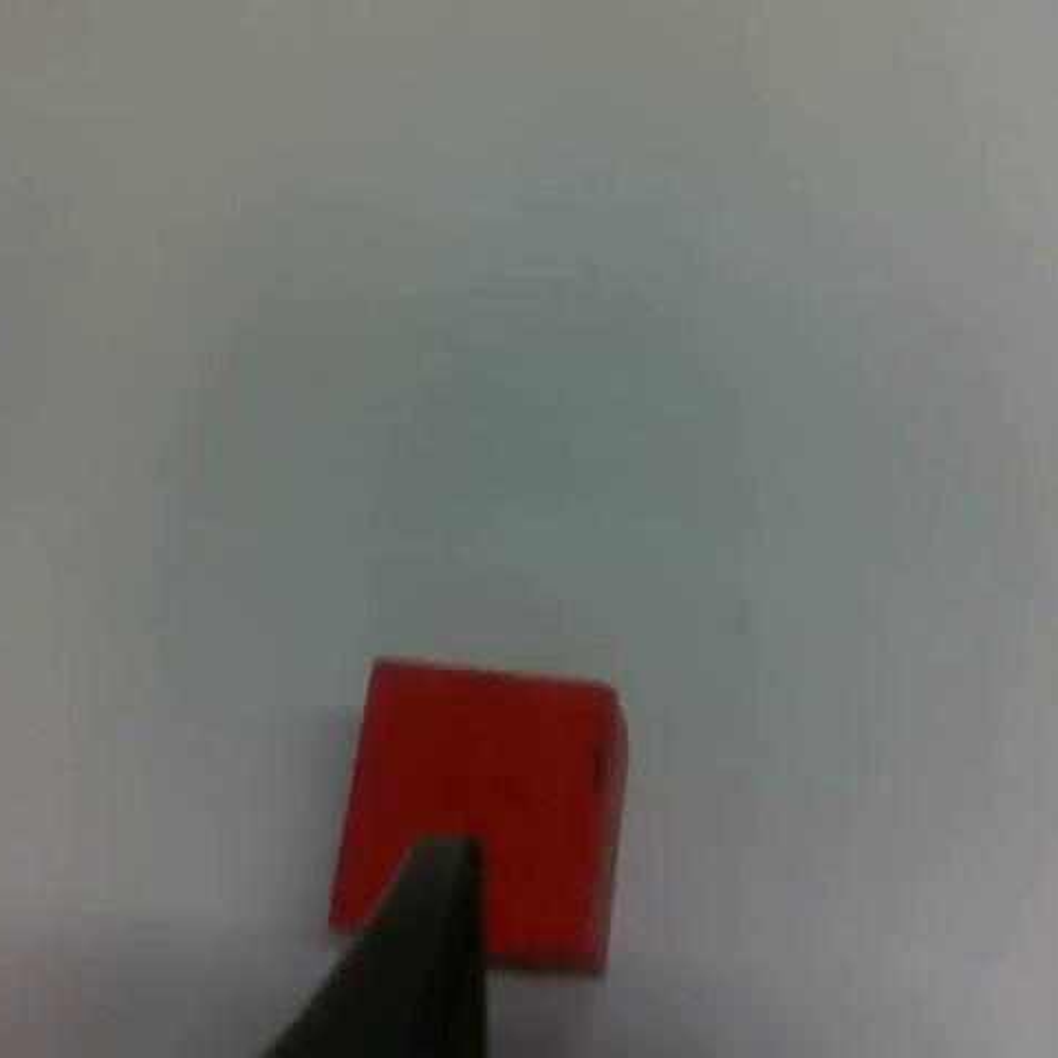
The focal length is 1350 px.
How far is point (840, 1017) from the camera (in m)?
0.264
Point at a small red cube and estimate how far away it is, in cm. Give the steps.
Pixel: (512, 761)
Opposite edges: (350, 800), (617, 830)
Apparent span = sqrt((617 - 350)^2 + (830 - 800)^2) = 269 px
Real span: about 4.8 cm
Distance from the camera = focal length * real span / apparent span = 1350 * 4.8 / 269 = 24.1 cm
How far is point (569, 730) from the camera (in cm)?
23.7
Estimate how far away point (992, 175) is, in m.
0.325
